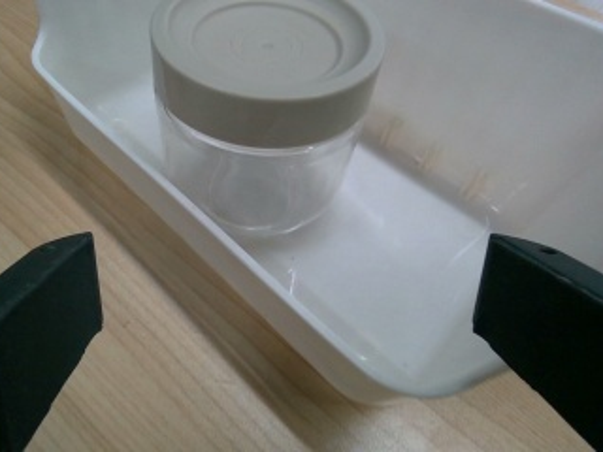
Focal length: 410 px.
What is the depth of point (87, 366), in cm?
15.9
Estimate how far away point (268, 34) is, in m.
0.146
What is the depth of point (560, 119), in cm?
16.7
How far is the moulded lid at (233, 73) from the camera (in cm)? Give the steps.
Real size ≈ 6.9 cm
Edges: (155, 73), (375, 73)
Size in the image = 375 − 155 = 220 px
Depth = focal length × real size / size in the image = 410 × 6.9 / 220 = 12.9 cm
